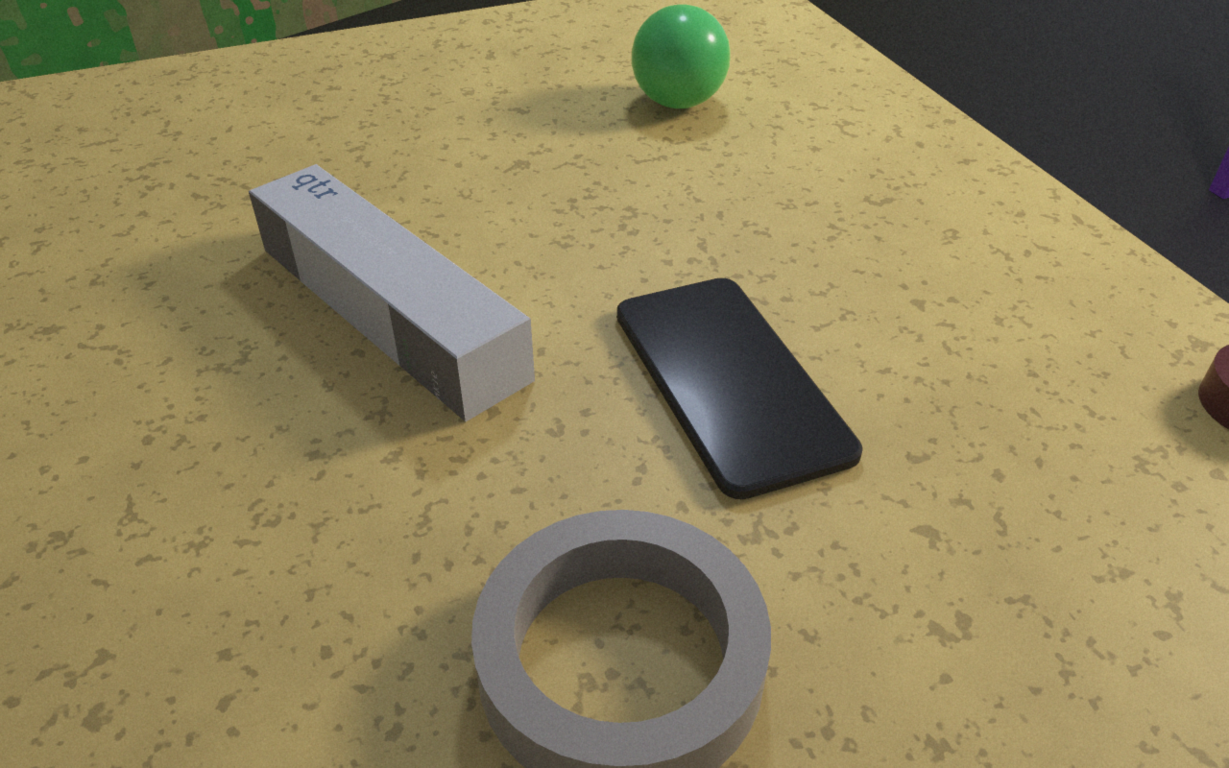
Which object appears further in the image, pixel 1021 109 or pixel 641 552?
pixel 1021 109

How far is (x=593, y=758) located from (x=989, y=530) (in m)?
0.199

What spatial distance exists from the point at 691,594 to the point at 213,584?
18.9 cm

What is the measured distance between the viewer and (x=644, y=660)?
373mm

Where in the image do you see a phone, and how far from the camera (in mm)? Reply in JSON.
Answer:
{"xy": [736, 389], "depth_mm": 470}

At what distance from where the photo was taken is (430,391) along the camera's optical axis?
1.571 ft

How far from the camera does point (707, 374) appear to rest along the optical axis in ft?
1.568

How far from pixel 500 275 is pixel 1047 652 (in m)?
0.326

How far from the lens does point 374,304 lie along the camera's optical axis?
0.480 m

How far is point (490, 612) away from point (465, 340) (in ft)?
0.443

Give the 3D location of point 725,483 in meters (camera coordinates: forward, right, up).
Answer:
(0.428, 0.047, -0.042)

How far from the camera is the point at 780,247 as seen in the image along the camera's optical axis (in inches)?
22.47

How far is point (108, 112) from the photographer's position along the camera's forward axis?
68.8 cm

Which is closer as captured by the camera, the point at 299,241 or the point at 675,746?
the point at 675,746

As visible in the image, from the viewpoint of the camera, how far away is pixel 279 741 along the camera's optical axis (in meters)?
0.349

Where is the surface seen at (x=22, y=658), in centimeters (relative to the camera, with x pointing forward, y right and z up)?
(37.3, -22.0, -10.2)

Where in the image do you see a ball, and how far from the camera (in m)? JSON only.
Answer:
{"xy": [681, 56], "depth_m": 0.645}

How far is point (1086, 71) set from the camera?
2.787m

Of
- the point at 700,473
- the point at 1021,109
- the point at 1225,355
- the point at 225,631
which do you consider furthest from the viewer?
the point at 1021,109
